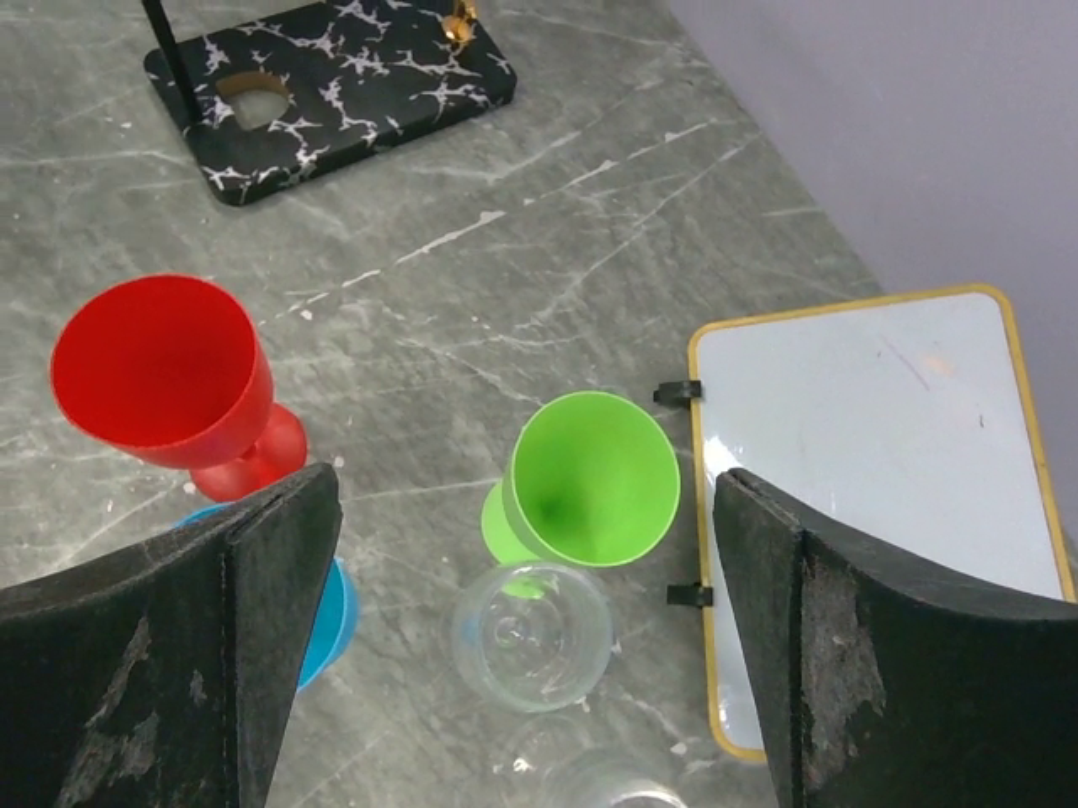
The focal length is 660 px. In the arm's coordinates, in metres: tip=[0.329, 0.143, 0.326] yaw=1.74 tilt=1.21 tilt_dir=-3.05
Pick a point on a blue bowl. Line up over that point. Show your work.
Blue bowl: pixel (339, 606)
Going straight down, the gripper lands at: (451, 571)
Offset right in the image ~ -0.056 m
Offset up in the image ~ -0.026 m
Image right, in the arm's axes = (cos(yaw), sin(yaw)) = (cos(1.74), sin(1.74)) = (-0.168, 0.986)
Image up, in the arm's axes = (-sin(yaw), cos(yaw)) = (-0.986, -0.168)
Move = offset right * image right + offset up * image up = -0.056 * (-0.168, 0.986) + (-0.026) * (-0.986, -0.168) = (0.035, -0.051) m
Target = tip + move = (0.329, 0.143) + (0.035, -0.051) = (0.364, 0.092) m
Length of the move = sqrt(0.035**2 + (-0.051)**2) = 0.062 m
Lined up already (within 0.02 m)? 0.062 >= 0.02, so no
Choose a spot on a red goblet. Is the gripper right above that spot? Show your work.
Red goblet: pixel (162, 377)
Going straight down, the gripper lands at: (451, 571)
Offset right in the image ~ -0.161 m
Offset up in the image ~ 0.088 m
Image right, in the arm's axes = (cos(yaw), sin(yaw)) = (cos(1.74), sin(1.74)) = (-0.168, 0.986)
Image up, in the arm's axes = (-sin(yaw), cos(yaw)) = (-0.986, -0.168)
Move = offset right * image right + offset up * image up = -0.161 * (-0.168, 0.986) + 0.088 * (-0.986, -0.168) = (-0.060, -0.174) m
Target = tip + move = (0.329, 0.143) + (-0.060, -0.174) = (0.269, -0.031) m
Length of the move = sqrt((-0.060)**2 + (-0.174)**2) = 0.184 m
Lined up (within 0.02 m)? 0.184 >= 0.02, so no
